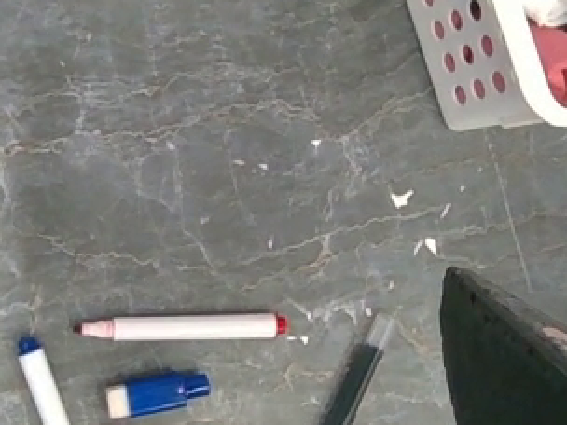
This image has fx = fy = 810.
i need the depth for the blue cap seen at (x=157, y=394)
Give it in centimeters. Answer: Maybe 31.2 cm.
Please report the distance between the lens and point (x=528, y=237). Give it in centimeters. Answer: It's about 38.4 cm away.
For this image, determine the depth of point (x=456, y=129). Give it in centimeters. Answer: It's about 36.3 cm away.
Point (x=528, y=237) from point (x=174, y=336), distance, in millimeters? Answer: 173 mm
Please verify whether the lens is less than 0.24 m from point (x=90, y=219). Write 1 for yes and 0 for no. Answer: 0
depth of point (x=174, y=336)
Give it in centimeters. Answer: 32.0 cm.
